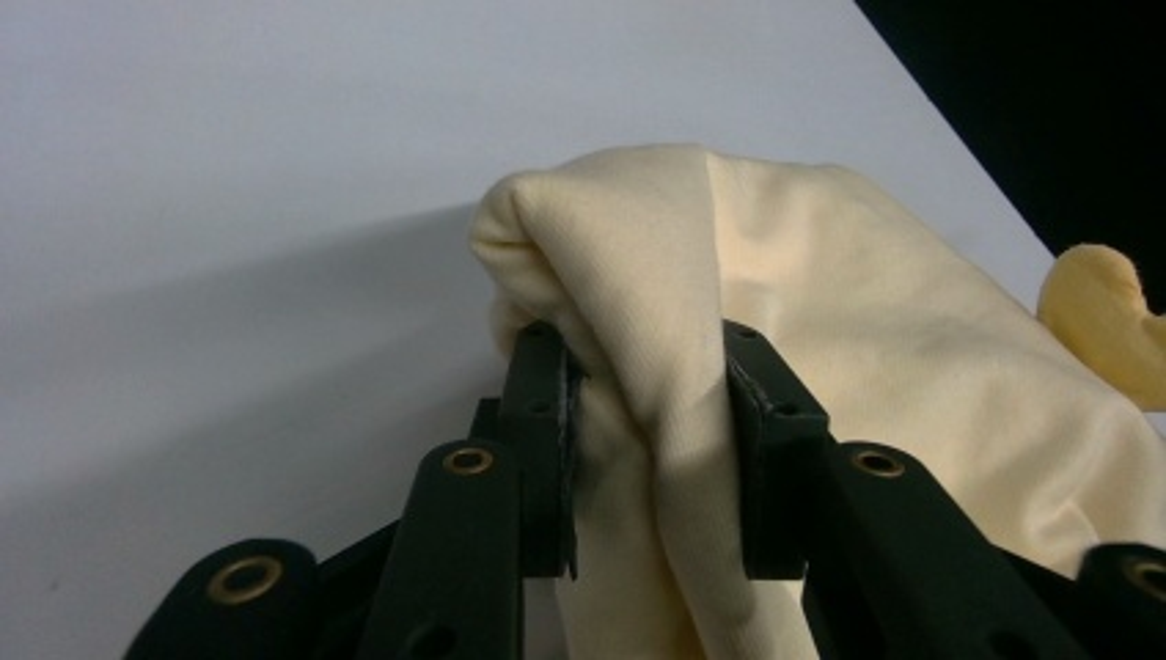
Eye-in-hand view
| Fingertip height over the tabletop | 5.1 centimeters. |
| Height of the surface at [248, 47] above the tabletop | 0.0 centimeters. |
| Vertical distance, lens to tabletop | 13.5 centimeters. |
